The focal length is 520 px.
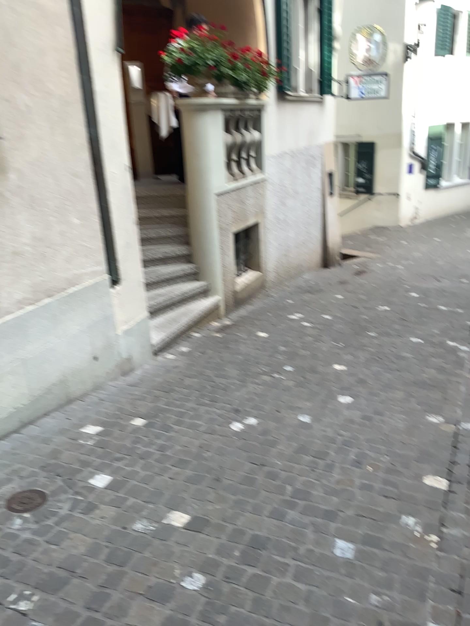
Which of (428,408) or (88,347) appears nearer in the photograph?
(428,408)

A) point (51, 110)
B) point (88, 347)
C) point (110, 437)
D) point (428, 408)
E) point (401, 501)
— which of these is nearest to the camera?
point (401, 501)

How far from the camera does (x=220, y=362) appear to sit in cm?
438

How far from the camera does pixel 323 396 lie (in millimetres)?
3742

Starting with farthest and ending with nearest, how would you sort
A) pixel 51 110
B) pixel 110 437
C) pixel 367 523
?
pixel 51 110
pixel 110 437
pixel 367 523

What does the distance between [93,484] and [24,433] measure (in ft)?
2.48

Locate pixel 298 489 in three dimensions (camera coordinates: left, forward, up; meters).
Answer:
(-0.33, 2.62, -0.92)

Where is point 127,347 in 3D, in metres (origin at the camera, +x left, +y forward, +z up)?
(0.91, 4.41, -0.35)

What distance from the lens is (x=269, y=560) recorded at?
6.97 ft

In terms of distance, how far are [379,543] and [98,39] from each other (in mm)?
3561

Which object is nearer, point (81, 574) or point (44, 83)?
point (81, 574)

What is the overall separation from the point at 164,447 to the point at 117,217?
1.92 meters

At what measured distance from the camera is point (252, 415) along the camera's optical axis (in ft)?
11.2

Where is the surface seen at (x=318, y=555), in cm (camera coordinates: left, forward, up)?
(-35, 217, -104)

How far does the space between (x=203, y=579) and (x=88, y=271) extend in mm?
2399

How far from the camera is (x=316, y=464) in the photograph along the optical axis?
285cm

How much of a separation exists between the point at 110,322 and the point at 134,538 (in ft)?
7.05

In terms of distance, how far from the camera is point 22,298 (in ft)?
10.5

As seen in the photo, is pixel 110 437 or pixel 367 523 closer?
pixel 367 523

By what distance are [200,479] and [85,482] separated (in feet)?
1.89

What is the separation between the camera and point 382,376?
4.13 metres

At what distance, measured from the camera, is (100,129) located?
377 centimetres

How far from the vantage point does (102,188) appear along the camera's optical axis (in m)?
3.88
